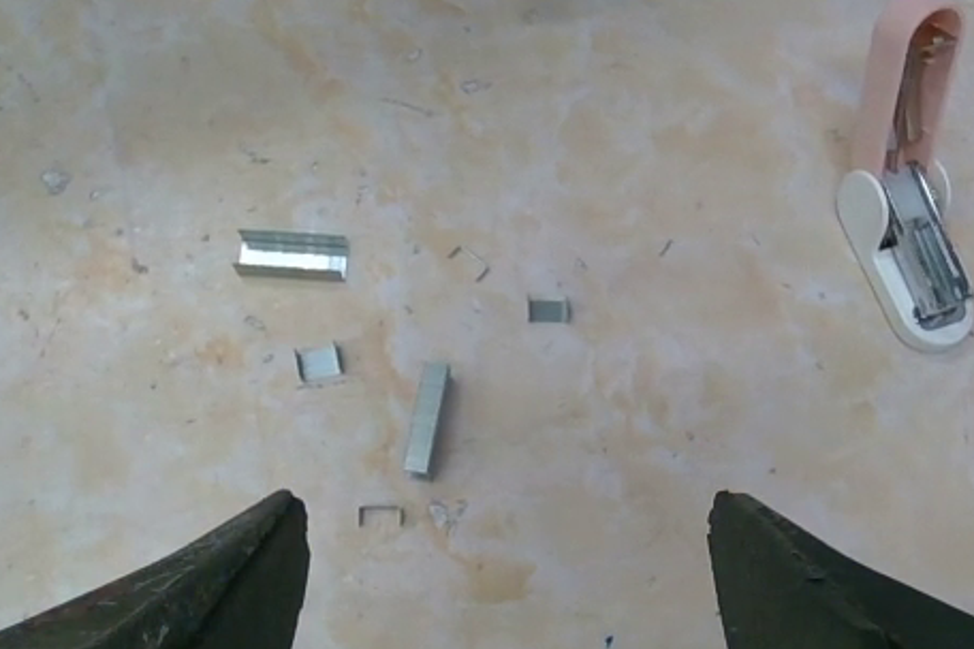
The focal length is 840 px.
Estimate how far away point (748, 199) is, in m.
0.298
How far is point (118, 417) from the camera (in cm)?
25.6
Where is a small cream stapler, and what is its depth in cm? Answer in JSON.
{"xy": [893, 191], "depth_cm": 27.9}
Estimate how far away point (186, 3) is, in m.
0.301
